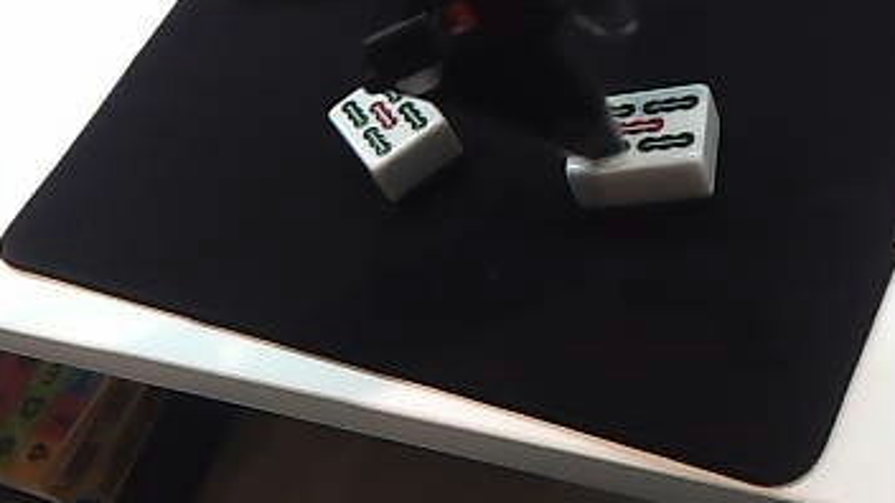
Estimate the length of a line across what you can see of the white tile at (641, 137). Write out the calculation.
True size ≈ 3.6 cm
Endpoints: (637, 92), (648, 201)
Size in the image = √((648 − 637)² + (201 − 92)²) = 110 px
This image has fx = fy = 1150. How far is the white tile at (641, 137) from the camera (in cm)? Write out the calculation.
Depth = focal length × true size ÷ size in the image = 1150 × 3.6 ÷ 110 = 37.6 cm
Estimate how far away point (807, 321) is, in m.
0.326
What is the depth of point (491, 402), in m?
0.357
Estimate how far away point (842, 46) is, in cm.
37.6
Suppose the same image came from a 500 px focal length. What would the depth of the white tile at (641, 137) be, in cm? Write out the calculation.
Depth = focal length × true size ÷ size in the image = 500 × 3.6 ÷ 110 = 16.4 cm
